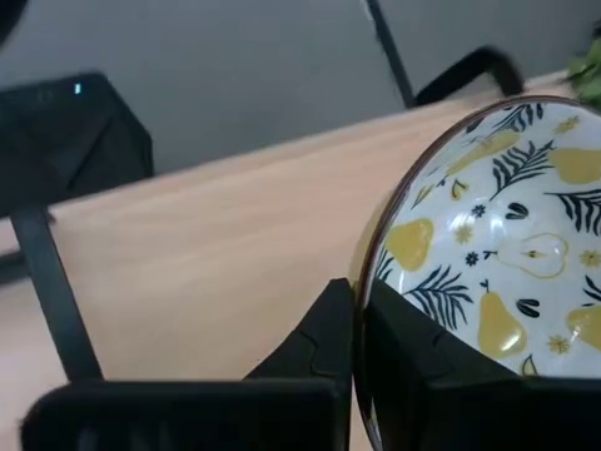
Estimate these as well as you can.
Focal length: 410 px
- Under 2.9 in from the camera, pixel (461, 229)? Answer yes or no.
- no
- Depth of pixel (243, 194) from the viewer?
- 8.9 in
- For this image, determine the depth of pixel (338, 234).
- 9.5 in
- How far off is pixel (212, 183) from whoever took this picture?
- 8.7 in
